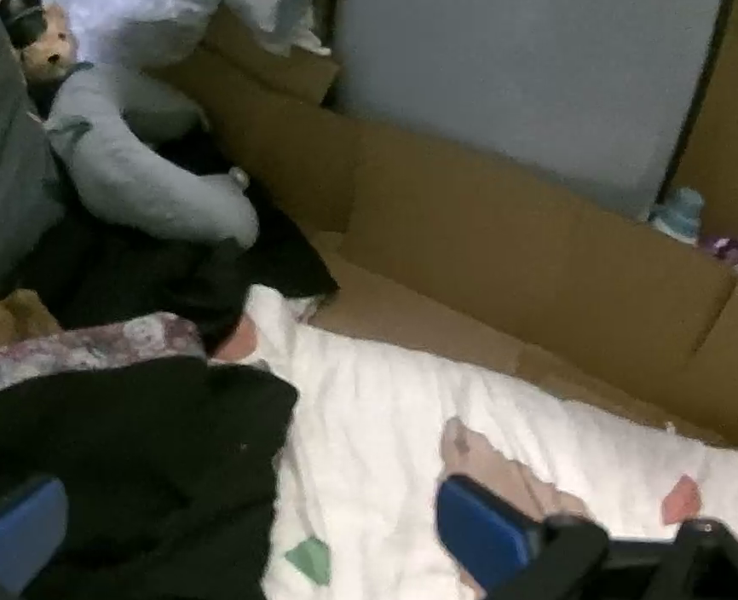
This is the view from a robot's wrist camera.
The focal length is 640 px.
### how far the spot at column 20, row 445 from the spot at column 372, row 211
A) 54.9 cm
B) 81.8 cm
A

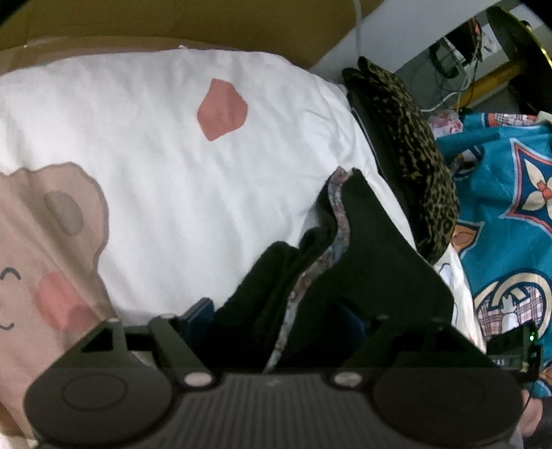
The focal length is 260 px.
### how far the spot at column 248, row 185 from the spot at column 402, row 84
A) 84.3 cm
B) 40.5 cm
B

